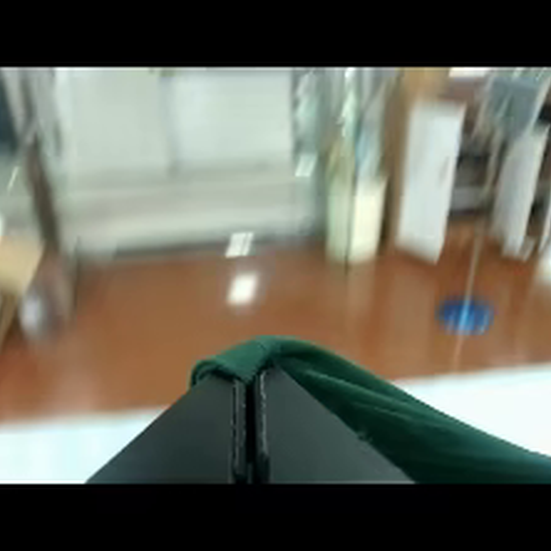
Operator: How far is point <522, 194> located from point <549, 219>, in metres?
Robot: 0.184 metres
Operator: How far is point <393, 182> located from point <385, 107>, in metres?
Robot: 0.274 metres
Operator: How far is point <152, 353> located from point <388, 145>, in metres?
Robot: 1.179 metres
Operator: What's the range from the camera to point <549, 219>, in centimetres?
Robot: 237.1 centimetres
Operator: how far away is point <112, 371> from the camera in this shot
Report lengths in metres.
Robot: 1.589 metres
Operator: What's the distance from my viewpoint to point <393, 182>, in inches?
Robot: 89.1 inches
